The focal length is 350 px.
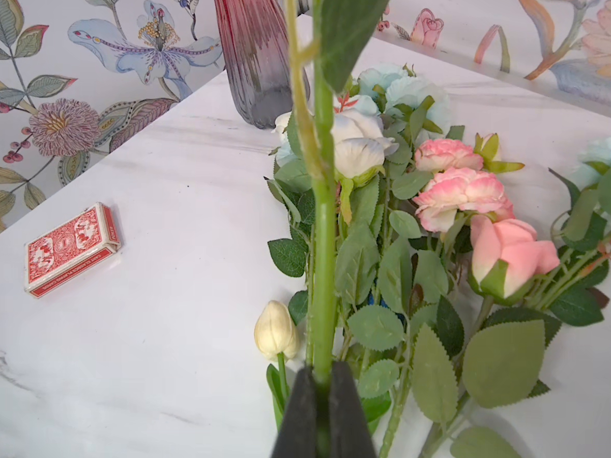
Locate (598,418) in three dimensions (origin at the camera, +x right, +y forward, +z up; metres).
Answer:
(0.198, 0.240, -0.118)

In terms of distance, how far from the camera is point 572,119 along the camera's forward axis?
36.3 cm

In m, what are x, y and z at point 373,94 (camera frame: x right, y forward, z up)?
(0.077, 0.381, 0.144)

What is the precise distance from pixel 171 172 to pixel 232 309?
21.0 cm

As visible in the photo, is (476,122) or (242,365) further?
(476,122)

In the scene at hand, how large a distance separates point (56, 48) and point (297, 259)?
17.07 inches

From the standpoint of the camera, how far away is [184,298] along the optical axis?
357 mm

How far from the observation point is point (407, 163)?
32.5 cm

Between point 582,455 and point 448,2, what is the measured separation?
0.471 meters

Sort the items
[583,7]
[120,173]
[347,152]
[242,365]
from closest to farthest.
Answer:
[347,152] → [242,365] → [583,7] → [120,173]

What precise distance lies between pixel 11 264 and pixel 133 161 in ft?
0.579

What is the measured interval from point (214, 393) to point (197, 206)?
195 mm

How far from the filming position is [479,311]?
290mm

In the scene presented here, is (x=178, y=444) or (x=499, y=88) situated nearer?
(x=178, y=444)

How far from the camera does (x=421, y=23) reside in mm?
490

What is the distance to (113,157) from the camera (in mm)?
497

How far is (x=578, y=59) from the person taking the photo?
14.84 inches

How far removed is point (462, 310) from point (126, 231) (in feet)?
1.210

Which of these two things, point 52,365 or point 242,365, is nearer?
point 242,365

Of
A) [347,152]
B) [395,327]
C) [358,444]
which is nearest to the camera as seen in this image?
[358,444]

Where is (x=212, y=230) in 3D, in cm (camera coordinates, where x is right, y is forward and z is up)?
(-10.3, 39.1, 0.1)

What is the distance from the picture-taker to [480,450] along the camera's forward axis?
23.8cm

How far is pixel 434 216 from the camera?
281mm
